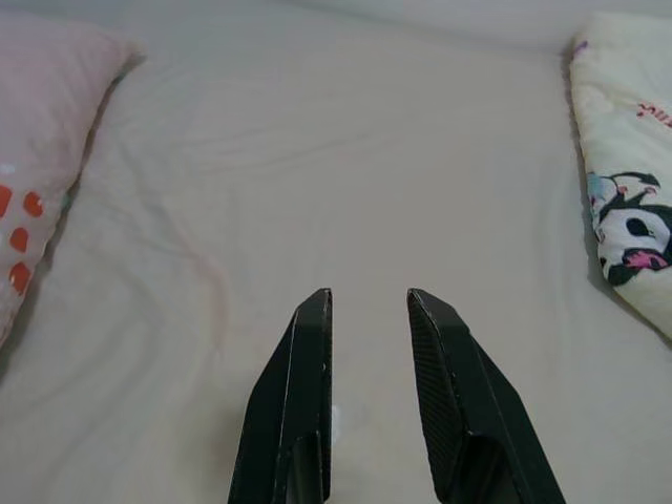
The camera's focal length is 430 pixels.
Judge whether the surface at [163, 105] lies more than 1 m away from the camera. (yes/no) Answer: no
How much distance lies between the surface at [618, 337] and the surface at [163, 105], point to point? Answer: I'd say 0.63 m.
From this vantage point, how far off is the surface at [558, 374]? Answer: The surface at [558, 374] sits about 0.40 m away.
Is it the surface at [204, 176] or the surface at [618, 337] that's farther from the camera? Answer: I think the surface at [204, 176].
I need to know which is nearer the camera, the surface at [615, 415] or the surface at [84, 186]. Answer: The surface at [615, 415], it seems.
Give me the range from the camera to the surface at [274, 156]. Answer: It's 0.56 m away.
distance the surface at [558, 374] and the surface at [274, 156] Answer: It's about 0.41 m.
